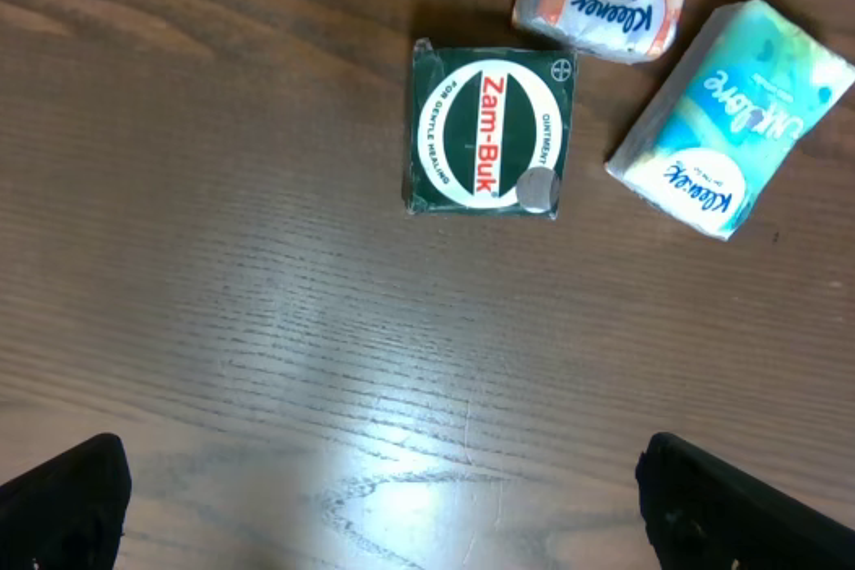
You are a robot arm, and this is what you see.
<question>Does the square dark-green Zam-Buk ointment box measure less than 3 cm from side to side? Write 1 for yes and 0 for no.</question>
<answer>0</answer>
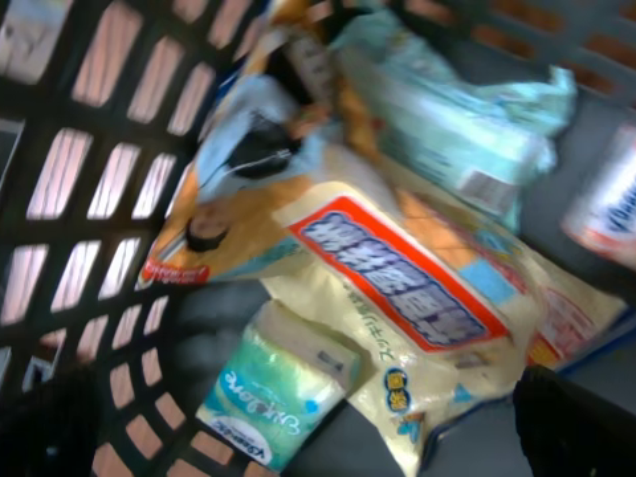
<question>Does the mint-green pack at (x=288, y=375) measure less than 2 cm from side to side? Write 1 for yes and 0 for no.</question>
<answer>0</answer>
